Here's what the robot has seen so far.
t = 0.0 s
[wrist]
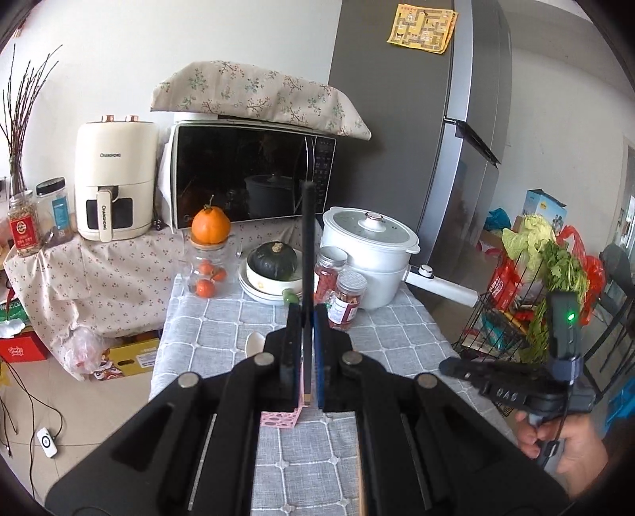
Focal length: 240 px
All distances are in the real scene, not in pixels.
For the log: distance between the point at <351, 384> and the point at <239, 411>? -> about 38 mm
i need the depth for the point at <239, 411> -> about 52 mm
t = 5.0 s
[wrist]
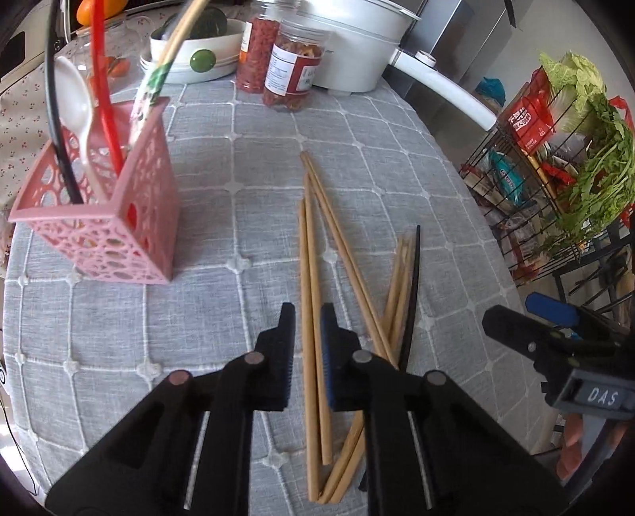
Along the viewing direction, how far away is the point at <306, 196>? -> about 210 mm
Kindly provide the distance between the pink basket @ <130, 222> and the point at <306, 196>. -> about 151 mm
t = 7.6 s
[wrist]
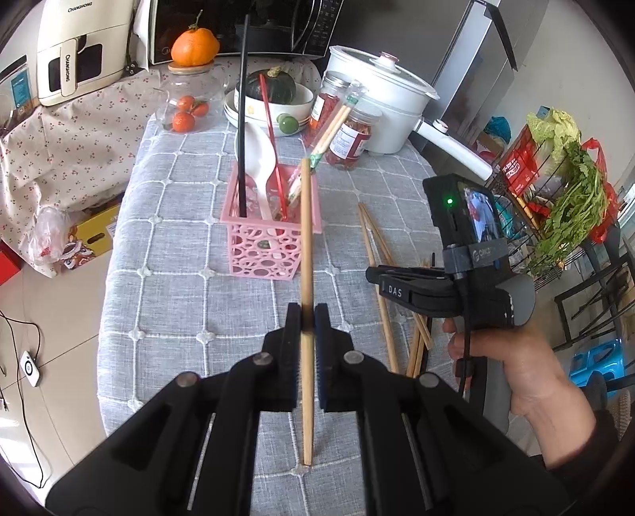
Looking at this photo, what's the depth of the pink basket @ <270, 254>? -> about 218 mm
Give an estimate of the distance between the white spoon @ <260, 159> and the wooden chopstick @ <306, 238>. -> about 102 mm
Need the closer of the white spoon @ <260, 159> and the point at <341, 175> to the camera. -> the white spoon @ <260, 159>
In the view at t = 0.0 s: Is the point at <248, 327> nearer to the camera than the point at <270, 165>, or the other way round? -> the point at <248, 327>
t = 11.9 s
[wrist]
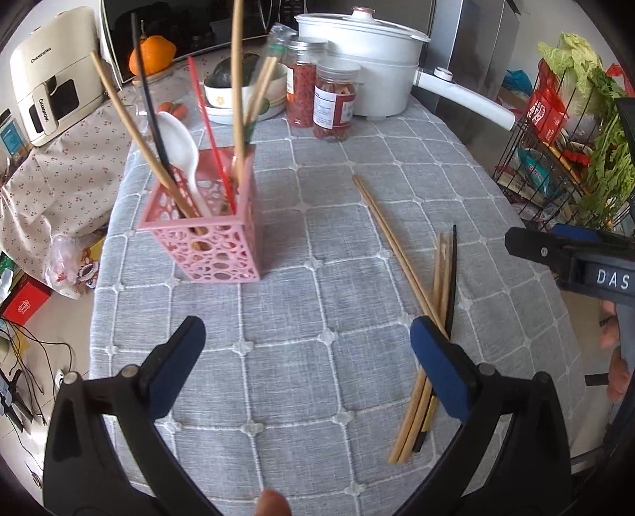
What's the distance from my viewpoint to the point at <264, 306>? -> about 207 mm
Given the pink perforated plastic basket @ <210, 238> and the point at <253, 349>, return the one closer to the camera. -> the pink perforated plastic basket @ <210, 238>
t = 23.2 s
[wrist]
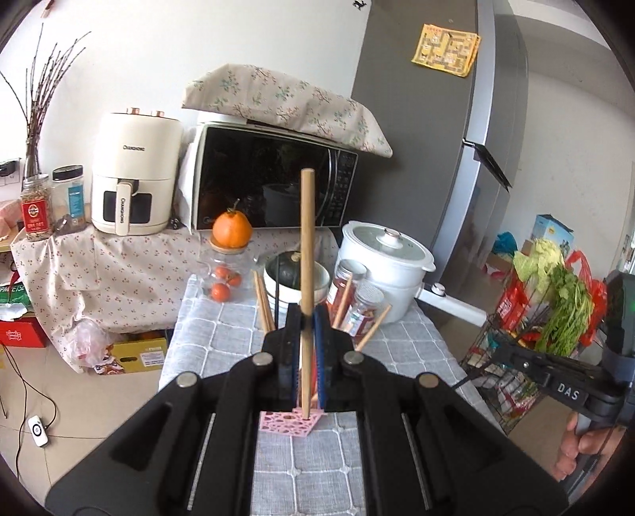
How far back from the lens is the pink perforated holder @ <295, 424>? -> about 252 mm
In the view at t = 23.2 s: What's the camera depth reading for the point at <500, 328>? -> about 444 mm
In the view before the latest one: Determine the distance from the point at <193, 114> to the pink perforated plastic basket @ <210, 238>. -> about 377 mm
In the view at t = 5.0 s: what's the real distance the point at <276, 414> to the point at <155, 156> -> about 165 mm
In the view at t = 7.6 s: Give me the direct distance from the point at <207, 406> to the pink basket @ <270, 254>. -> about 163 mm
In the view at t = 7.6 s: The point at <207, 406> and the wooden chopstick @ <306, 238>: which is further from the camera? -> the wooden chopstick @ <306, 238>
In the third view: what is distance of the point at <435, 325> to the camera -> about 273 mm
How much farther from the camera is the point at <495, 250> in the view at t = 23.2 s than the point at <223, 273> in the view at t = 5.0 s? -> 1845 mm
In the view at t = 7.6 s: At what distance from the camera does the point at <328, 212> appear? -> about 337 mm
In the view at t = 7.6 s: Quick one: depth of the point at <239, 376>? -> about 67 mm
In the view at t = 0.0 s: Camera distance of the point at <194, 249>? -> about 469 mm
